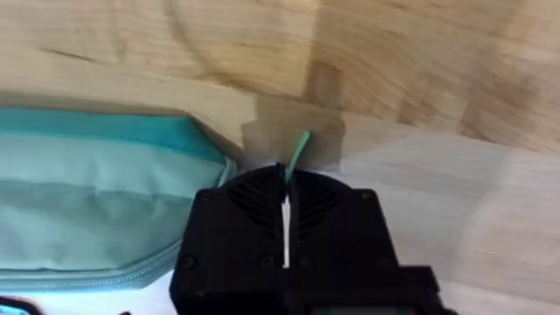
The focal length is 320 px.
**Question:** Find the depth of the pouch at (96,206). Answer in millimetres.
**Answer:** 190 mm.

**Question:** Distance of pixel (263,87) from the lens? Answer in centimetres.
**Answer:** 17.2 cm.

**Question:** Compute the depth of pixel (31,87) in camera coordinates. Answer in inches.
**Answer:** 7.5 in.

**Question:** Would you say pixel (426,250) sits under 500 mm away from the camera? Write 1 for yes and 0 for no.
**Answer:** 1

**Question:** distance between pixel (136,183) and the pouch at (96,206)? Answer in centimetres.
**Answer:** 2.6 cm.

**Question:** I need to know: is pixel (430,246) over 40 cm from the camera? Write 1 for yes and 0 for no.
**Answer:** 0

